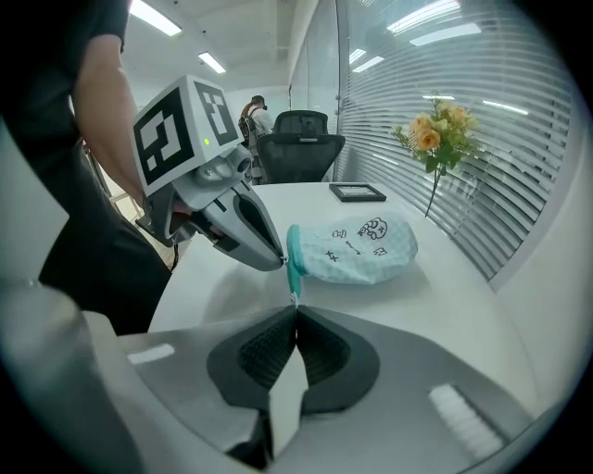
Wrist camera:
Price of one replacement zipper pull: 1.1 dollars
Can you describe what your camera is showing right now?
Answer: A person holds a gripper with black-and-white markers beside a light teal patterned pouch on a white table, with flowers, window blinds and an office chair behind it.
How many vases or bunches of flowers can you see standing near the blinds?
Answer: One bunch of flowers
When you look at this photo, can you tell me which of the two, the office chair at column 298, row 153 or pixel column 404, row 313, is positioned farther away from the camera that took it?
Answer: Farther: the office chair at column 298, row 153
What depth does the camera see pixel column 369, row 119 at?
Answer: I'd say 52.2 cm.
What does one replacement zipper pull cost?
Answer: One replacement zipper pull costs 1.1 dollars.
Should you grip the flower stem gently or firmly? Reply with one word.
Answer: Gently
